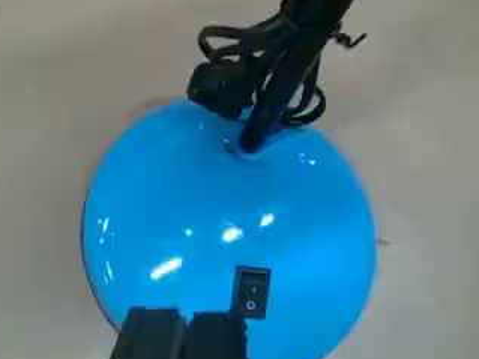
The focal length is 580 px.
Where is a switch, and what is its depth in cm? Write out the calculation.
Position in the image: (253, 287)
Endpoints: (249, 318), (253, 268)
Size in pixels = sqrt((253 - 249)**2 + (318 - 268)**2) = 50 px
Physical size ~ 2.0 cm
Distance from the camera = focal length * physical size / size in pixels = 580 * 2.0 / 50 = 23.2 cm
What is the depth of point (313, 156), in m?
0.293
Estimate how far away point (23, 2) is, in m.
0.306
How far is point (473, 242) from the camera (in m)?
0.307
